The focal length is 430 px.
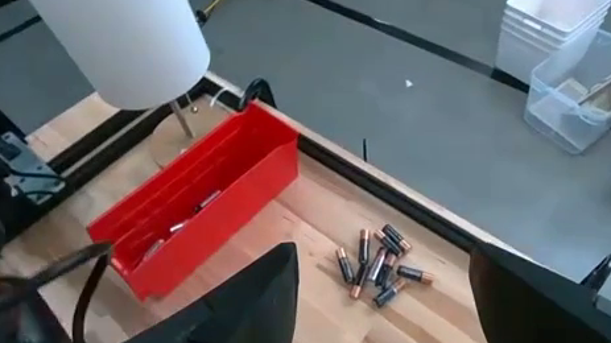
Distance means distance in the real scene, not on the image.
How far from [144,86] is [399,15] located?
214.5 centimetres

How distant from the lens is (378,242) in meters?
0.595

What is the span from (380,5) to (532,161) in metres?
1.331

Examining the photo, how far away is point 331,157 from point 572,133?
1400mm

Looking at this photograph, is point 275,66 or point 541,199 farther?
point 275,66

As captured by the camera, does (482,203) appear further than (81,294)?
Yes

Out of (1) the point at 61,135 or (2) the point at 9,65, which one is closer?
(1) the point at 61,135

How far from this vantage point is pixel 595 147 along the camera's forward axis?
65.43 inches

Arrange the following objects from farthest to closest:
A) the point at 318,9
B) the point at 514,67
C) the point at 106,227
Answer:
the point at 318,9, the point at 514,67, the point at 106,227

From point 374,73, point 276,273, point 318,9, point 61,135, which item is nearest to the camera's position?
point 276,273

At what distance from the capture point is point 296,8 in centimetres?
259.9

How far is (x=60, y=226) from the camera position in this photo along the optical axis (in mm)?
705

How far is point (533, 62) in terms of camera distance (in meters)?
1.826

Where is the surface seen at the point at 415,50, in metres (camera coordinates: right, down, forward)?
(0.575, -0.628, 2.209)

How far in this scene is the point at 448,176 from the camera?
5.537 feet

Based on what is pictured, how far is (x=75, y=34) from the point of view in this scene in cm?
50.2

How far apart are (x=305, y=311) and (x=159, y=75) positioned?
0.352 m

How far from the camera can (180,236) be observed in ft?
1.789

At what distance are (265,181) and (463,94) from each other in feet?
5.251

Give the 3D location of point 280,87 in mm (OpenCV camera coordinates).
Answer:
(-115, -413, 2173)

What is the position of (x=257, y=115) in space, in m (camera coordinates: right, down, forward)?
(-0.068, -0.083, 0.657)

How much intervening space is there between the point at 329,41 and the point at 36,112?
152.7 cm

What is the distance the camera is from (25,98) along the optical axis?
2.395 m
